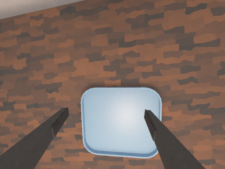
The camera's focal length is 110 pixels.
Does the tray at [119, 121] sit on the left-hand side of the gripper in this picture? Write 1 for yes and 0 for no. 0
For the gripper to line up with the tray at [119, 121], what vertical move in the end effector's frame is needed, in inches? 6.9 down
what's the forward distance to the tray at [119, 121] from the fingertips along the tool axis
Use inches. 8.4
